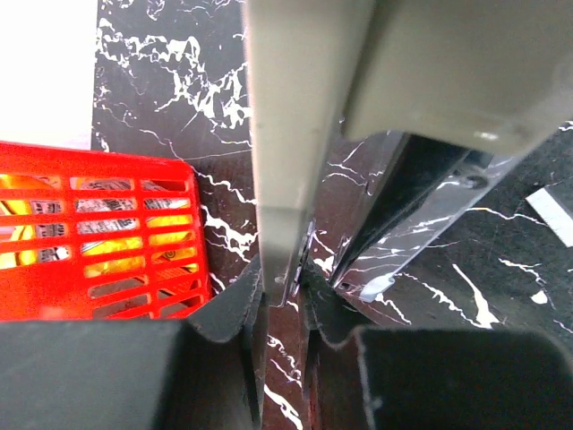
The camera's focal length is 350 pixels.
Can you tell if pixel <463, 335> is more than 4.8 cm away from the camera? Reply YES or NO.
=> NO
the camera and pixel <82, 152> less than 30 cm apart? Reply YES or NO.
=> YES
How far into the scene is pixel <68, 114>, counting from the camera in centimeters? A rough figure will do.
=> 45 cm
Tell me how far it is between pixel <51, 191> and pixel <183, 237>. I need it in centimeters. A rough figure will do.
=> 11 cm
Check whether pixel <507, 381> lies at a greater depth than pixel <183, 237>. Reply YES or NO.
=> NO
